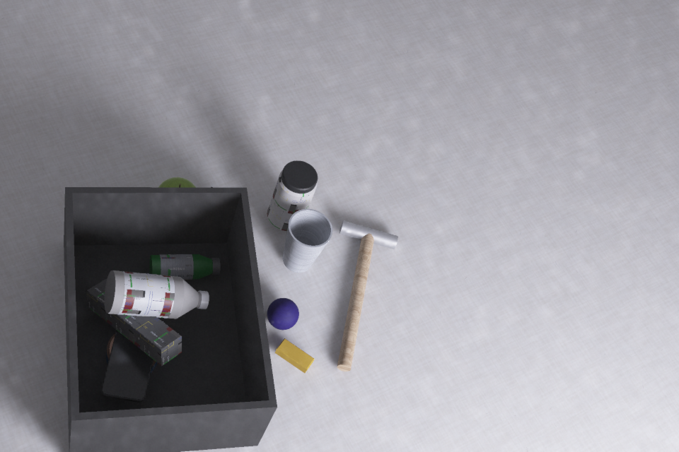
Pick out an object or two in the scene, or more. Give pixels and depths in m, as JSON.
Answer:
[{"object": "block", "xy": [294, 355], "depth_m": 1.699}, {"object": "ball", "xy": [283, 313], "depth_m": 1.698}]

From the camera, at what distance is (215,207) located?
5.561 ft

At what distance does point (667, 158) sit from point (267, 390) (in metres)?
1.183

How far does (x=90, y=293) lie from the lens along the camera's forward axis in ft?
5.296

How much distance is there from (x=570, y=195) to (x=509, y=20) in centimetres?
50.0

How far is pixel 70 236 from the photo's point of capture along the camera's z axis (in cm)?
154.6

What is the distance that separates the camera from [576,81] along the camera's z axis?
2.273 m

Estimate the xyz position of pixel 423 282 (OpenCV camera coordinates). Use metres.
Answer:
(0.160, 0.107, 1.870)

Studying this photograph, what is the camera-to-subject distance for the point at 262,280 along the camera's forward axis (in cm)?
178.5

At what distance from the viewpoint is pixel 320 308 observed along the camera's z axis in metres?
1.783

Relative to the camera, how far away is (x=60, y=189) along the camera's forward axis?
1783mm

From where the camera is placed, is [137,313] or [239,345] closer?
[137,313]

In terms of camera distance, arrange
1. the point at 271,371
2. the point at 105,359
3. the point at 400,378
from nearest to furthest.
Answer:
the point at 271,371, the point at 105,359, the point at 400,378

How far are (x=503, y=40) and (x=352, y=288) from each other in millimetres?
815

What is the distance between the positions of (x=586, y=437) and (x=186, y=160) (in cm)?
90.8

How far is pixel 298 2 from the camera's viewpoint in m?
2.188

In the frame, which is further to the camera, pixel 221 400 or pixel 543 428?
pixel 543 428

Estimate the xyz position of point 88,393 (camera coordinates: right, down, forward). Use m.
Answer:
(-0.408, 0.273, 1.590)
